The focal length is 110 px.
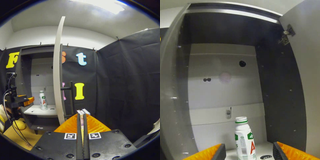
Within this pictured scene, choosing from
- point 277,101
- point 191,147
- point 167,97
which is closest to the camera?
point 167,97

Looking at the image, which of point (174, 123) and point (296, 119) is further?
point (296, 119)

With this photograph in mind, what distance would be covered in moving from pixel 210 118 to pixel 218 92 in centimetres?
15.0

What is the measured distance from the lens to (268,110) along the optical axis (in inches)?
20.08

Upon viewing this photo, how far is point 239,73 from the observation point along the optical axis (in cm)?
57.0

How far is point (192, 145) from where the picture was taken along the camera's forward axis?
325 millimetres

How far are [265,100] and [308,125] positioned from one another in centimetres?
29.6

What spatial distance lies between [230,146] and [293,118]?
36.1cm

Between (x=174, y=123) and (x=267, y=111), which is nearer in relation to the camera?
(x=174, y=123)

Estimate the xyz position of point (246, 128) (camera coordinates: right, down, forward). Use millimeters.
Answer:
(19, 173, 304)

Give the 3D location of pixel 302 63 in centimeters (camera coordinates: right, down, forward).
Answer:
(19.7, -6.5, 29.7)

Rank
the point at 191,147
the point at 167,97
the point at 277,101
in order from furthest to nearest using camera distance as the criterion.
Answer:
the point at 277,101, the point at 191,147, the point at 167,97

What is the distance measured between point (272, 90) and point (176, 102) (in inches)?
15.65

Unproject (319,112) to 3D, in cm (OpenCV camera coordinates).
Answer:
(22.4, 9.6, 22.5)

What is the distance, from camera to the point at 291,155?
8.0 cm

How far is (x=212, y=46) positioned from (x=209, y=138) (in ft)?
1.834

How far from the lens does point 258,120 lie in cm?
52.0

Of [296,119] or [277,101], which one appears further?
[277,101]

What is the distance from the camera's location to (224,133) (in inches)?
18.21

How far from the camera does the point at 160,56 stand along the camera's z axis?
0.539 feet

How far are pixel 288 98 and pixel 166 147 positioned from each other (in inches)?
16.17

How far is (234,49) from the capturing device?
0.602 m

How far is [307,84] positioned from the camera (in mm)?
280
